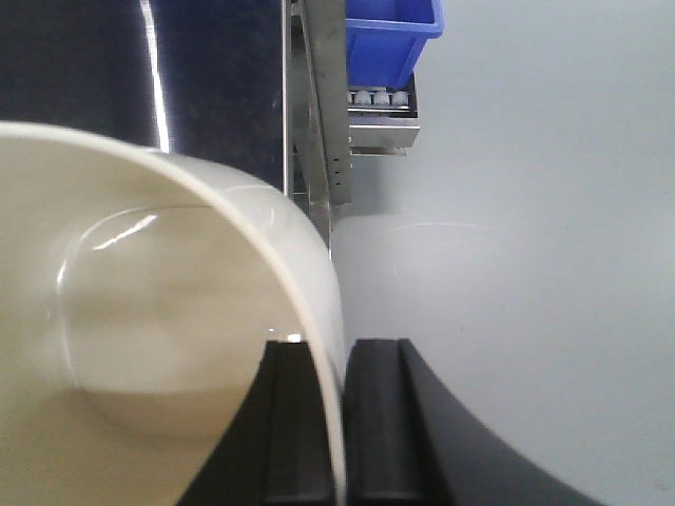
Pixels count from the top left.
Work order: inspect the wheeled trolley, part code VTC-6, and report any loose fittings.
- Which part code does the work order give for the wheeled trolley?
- The part code given for the trolley is VTC-6.
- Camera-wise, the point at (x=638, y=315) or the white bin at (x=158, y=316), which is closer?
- That's the white bin at (x=158, y=316).
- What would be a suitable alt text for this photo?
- Close view of a pale round-edged container and a black gripper above a grey floor.
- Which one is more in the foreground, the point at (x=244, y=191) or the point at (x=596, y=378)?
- The point at (x=244, y=191) sits closer.
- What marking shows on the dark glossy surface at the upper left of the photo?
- A bright white streak of reflected light
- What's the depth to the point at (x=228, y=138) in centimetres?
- 32.9 cm from the camera.
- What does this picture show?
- A black gripper is beside a large, rounded cream-white container, with a dark glossy surface, a metal frame, a blue plastic container and a pale grey floor beyond.
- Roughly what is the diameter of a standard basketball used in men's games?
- About 24 centimetres
